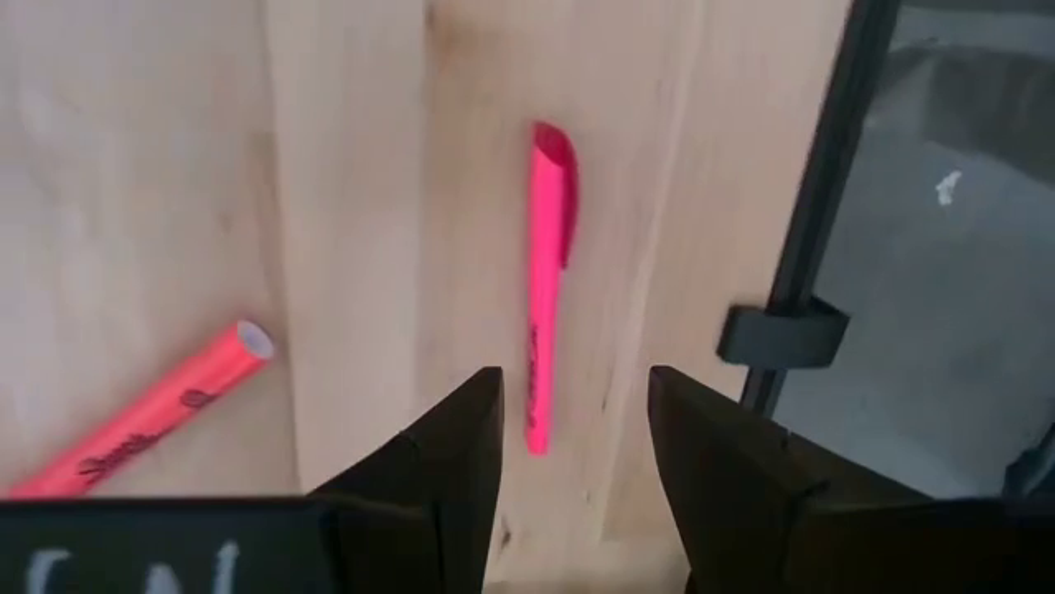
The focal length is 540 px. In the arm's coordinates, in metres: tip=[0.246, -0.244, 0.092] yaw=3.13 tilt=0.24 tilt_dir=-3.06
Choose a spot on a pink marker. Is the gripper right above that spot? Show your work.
Pink marker: at (549, 281)
Going straight down, the gripper lands at: (496, 268)
Error right in the picture ≈ 0.019 m
Error up in the picture ≈ -0.004 m
Picture right, in the arm's axes = (cos(yaw), sin(yaw)) = (cos(3.13), sin(3.13)) = (-1.000, 0.012)
Picture up, in the arm's axes = (-sin(yaw), cos(yaw)) = (-0.012, -1.000)
Move = error right × picture right + error up × picture up = 0.019 × (-1.000, 0.012) + (-0.004) × (-0.012, -1.000) = (-0.019, 0.004) m
Target = tip + move = (0.246, -0.244) + (-0.019, 0.004) = (0.227, -0.240) m
Distance to move = √((-0.019)² + 0.004²) = 0.019 m
Lined up (within 0.02 m)? 0.019 < 0.02, so yes
